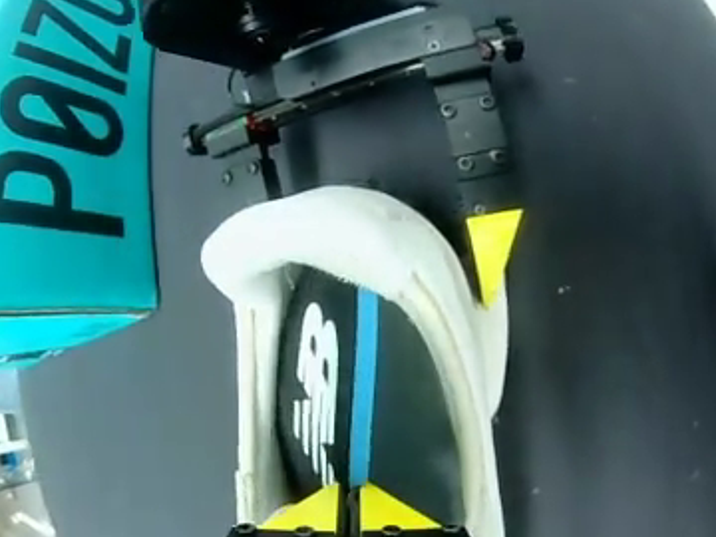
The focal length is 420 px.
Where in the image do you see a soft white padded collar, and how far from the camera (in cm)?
(237,271), 11.2 cm

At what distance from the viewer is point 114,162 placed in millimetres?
251

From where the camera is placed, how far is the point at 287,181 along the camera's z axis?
0.231 metres

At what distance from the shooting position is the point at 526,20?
18.6 centimetres

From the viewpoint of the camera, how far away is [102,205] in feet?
0.775

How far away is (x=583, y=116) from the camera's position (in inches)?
6.75

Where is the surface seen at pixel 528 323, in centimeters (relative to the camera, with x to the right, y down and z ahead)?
(7.5, 2.2, 17.3)

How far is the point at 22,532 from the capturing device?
6.374 ft

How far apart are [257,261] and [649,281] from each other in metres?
0.161

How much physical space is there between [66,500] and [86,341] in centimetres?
20.2

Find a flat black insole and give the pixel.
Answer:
(323, 398)

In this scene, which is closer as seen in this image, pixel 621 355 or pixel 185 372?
pixel 621 355

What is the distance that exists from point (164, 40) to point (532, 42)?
17.4 centimetres

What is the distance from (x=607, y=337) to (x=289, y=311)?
0.134m

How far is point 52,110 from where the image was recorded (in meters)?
0.206

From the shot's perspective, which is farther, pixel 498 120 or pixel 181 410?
pixel 181 410

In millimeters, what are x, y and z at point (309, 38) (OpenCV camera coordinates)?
(-18, -87, 141)

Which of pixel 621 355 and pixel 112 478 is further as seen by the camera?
pixel 112 478

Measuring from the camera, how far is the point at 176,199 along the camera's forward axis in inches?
10.53
